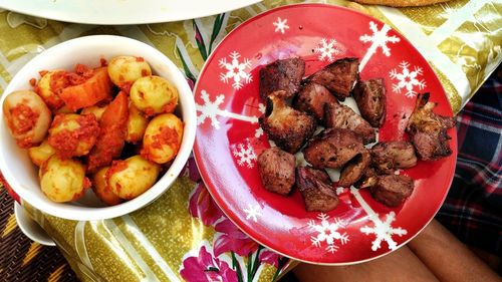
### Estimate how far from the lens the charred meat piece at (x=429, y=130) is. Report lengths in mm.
602 millimetres.

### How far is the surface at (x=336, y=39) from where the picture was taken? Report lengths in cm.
63.3 centimetres.

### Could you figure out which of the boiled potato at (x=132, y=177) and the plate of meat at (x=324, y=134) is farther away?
The plate of meat.

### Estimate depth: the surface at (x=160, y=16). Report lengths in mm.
577 millimetres.

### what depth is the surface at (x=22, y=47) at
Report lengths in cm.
60.7 centimetres.

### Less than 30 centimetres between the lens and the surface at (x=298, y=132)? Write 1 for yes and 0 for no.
0

